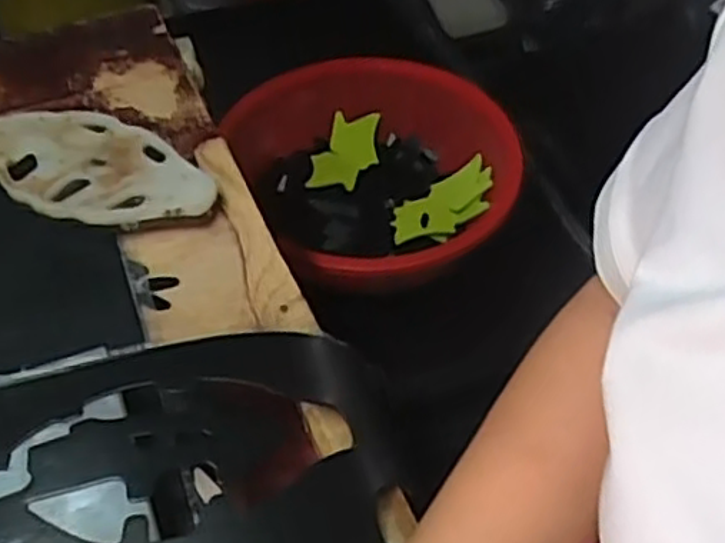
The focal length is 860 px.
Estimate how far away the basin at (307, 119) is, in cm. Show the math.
Opposite edges: (222, 138), (520, 139)
True span ≈ 40.6 cm
Apparent span = √((520 − 222)² + (139 − 138)²) = 298 px
Distance = focal length × true span / apparent span = 860 × 40.6 / 298 = 117.2 cm
